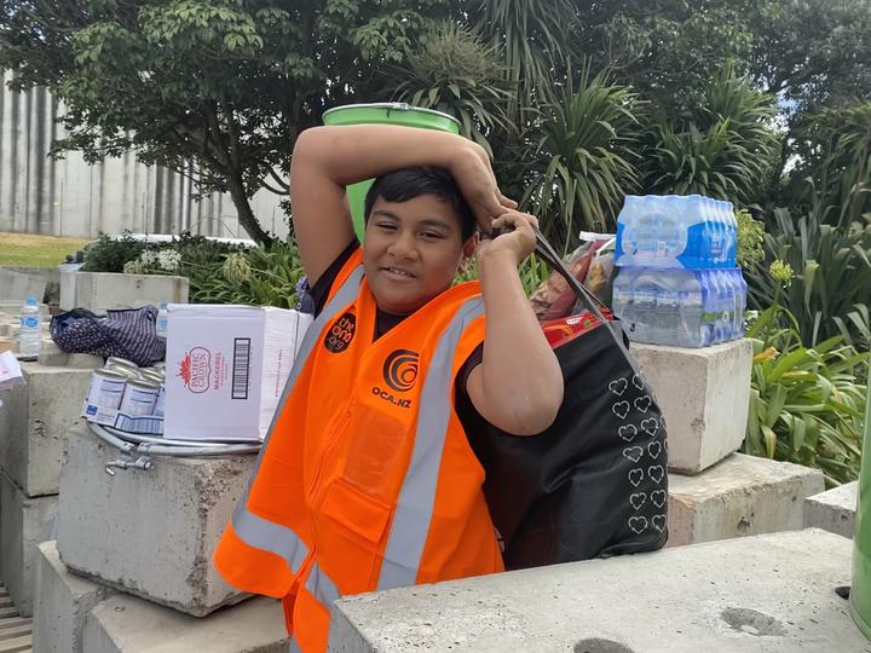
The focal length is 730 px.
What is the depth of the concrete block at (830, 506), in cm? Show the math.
Edges: (851, 481), (850, 538)
Physical size ≈ 17.1 cm
Size in pixels = √((851 − 850)² + (538 − 481)²) = 57 px
Depth = focal length × physical size ÷ size in pixels = 730 × 17.1 ÷ 57 = 219.0 cm
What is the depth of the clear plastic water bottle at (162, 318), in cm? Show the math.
Edges: (162, 303), (161, 337)
Physical size ≈ 13.9 cm
Size in pixels = √((162 − 161)² + (337 − 303)²) = 34 px
Depth = focal length × physical size ÷ size in pixels = 730 × 13.9 ÷ 34 = 298.4 cm
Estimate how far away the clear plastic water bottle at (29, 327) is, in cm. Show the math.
Edges: (33, 296), (27, 358)
Physical size ≈ 33.5 cm
Size in pixels = √((33 − 27)² + (358 − 296)²) = 62 px
Depth = focal length × physical size ÷ size in pixels = 730 × 33.5 ÷ 62 = 394.4 cm
